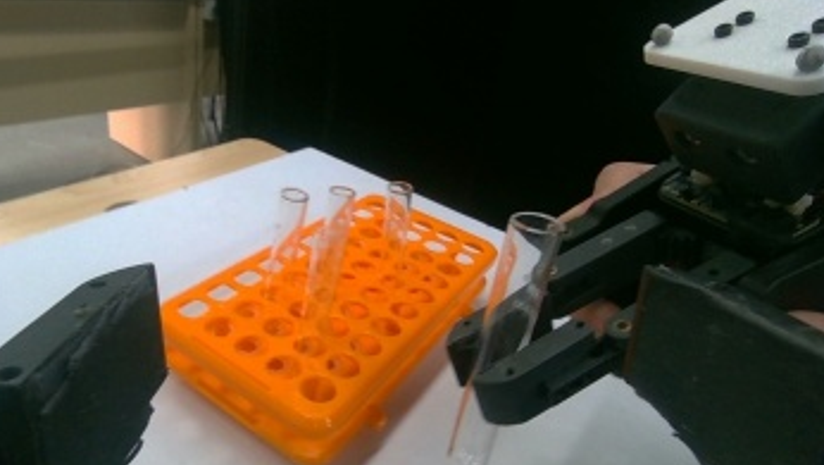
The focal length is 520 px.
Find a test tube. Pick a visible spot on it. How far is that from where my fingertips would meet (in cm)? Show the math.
Where the fingertips would meet: pixel (387, 308), depth ≈ 11.2 cm
Test tube: pixel (532, 242), depth ≈ 14.8 cm
Forward = object depth - fingertip depth = 14.8 - 11.2 = 3.6 cm
Right of the fingertips ≈ 4.5 cm
Down from the fingertips ≈ -1.7 cm
Distance = sqrt(forward^2 + right^2 + down^2) = sqrt(3.6^2 + 4.5^2 + (-1.7)^2) = 6.0 cm
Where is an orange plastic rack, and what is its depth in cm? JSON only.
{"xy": [301, 373], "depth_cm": 26.3}
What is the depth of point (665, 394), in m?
0.09
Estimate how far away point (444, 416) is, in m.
0.32
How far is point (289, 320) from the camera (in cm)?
29.7
